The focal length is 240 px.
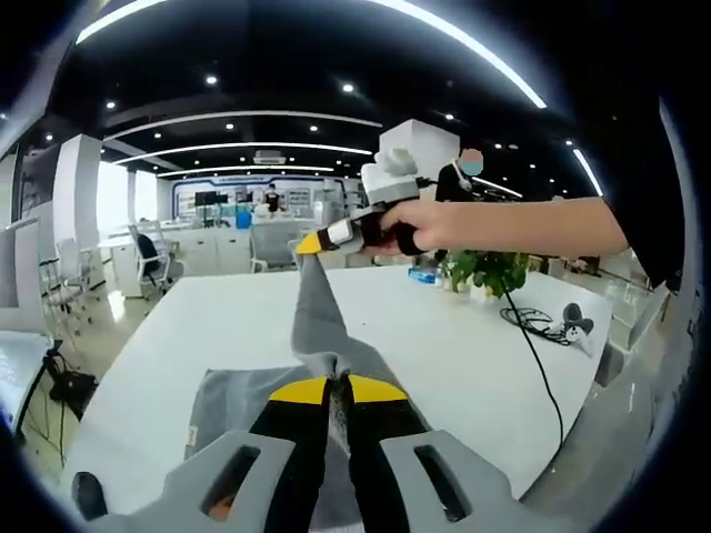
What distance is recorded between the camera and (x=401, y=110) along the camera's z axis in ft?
10.31

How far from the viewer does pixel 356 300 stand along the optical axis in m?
0.84

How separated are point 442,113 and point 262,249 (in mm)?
3456

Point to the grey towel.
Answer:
[322, 333]

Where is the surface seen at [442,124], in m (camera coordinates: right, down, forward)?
(1.705, -2.612, 3.378)

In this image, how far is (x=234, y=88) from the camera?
226.1cm

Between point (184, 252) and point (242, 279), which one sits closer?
point (242, 279)

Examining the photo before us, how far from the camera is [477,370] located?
0.44 metres

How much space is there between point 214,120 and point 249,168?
2072 millimetres

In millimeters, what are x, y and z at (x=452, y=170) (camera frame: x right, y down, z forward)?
(861, -822, 1666)

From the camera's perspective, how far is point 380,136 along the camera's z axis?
4.09m

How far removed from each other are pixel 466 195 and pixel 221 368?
6.292 feet

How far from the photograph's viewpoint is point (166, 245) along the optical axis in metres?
2.04

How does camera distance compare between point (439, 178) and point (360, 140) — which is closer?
point (439, 178)

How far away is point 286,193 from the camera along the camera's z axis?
5.47m

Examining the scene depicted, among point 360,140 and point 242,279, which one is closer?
point 242,279

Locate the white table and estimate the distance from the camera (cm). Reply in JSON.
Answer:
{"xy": [467, 355], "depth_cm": 50.4}

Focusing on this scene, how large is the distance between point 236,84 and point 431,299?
136.87 inches

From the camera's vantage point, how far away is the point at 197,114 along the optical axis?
2651 mm
